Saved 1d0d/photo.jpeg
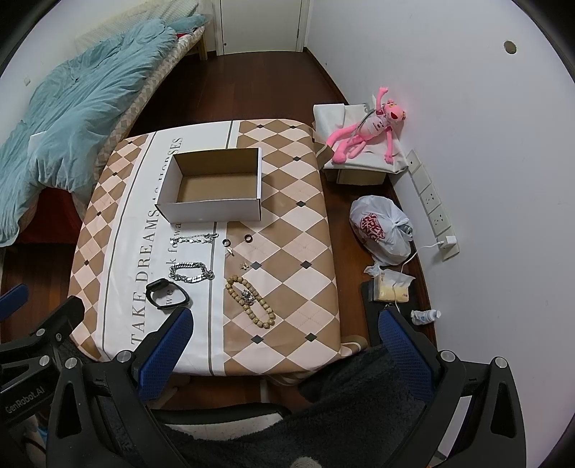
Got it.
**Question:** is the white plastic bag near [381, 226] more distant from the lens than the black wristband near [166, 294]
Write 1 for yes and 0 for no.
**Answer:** 1

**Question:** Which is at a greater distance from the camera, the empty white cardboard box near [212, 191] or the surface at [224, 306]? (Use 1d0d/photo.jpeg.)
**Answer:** The empty white cardboard box near [212, 191]

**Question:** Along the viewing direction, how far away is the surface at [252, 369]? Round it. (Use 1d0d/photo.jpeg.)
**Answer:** Approximately 12 inches

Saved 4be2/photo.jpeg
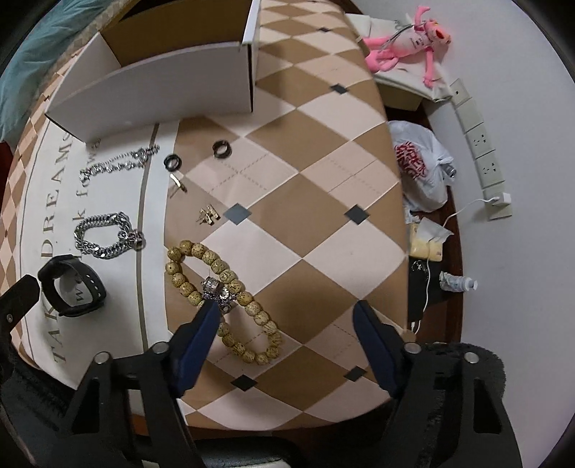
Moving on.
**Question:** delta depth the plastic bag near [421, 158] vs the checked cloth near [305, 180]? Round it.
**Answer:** Approximately 12 inches

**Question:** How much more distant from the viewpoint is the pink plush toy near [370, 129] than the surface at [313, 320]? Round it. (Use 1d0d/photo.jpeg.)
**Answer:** Approximately 18 inches

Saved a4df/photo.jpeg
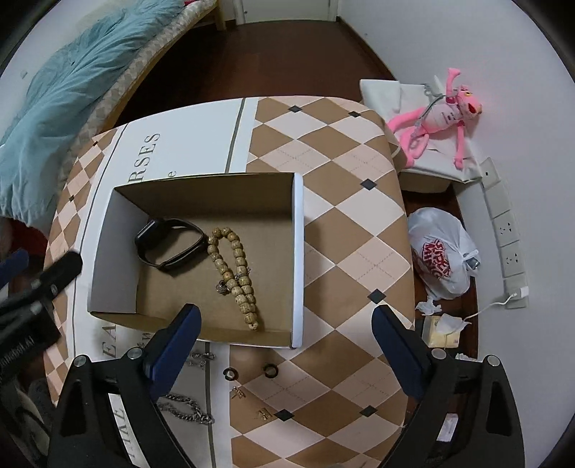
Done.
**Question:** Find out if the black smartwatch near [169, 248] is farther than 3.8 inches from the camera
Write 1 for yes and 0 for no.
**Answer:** 1

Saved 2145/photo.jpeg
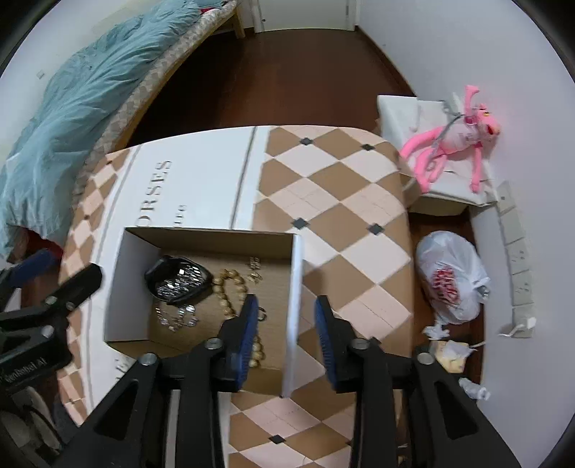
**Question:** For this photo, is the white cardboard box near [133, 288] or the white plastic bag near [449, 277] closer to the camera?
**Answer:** The white cardboard box

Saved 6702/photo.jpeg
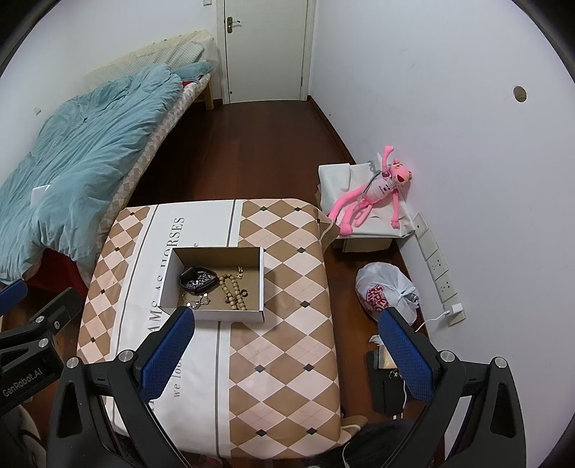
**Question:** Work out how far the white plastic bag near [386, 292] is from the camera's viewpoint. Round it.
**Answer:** Approximately 28 inches

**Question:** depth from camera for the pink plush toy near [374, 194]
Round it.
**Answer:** Approximately 34 inches

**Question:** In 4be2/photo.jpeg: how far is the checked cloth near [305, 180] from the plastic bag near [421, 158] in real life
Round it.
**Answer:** Approximately 19 inches

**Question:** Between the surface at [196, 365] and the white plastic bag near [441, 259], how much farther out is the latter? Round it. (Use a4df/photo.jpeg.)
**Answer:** Approximately 11 inches

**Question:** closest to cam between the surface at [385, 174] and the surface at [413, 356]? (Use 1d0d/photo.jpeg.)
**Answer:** The surface at [413, 356]

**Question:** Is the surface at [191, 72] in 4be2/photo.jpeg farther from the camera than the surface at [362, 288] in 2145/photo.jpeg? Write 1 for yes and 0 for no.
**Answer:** 0

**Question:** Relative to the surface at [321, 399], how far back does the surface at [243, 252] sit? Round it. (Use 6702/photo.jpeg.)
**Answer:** Approximately 4 inches

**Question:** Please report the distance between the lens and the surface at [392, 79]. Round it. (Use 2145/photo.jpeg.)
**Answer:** Approximately 38 inches

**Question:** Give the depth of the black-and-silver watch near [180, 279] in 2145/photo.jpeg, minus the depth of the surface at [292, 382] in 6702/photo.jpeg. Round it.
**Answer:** -4 inches

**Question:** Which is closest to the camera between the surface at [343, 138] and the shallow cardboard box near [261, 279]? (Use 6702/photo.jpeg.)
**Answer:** The shallow cardboard box near [261, 279]

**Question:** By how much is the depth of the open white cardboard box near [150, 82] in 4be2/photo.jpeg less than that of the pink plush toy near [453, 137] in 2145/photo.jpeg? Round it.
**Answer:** 15 inches

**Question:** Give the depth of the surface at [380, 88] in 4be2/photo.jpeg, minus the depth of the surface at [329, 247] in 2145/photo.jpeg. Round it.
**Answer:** 11 inches

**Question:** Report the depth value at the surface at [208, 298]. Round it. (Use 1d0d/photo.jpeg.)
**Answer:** Approximately 13 inches

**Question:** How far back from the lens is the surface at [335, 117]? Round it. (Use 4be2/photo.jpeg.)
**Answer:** Approximately 6 inches

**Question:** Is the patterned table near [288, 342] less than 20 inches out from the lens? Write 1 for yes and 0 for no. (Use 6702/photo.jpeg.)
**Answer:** 1

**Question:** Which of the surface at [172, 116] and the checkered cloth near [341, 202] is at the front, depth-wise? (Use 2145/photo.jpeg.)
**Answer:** The checkered cloth near [341, 202]

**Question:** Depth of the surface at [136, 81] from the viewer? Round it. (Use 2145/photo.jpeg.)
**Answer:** Approximately 16 inches

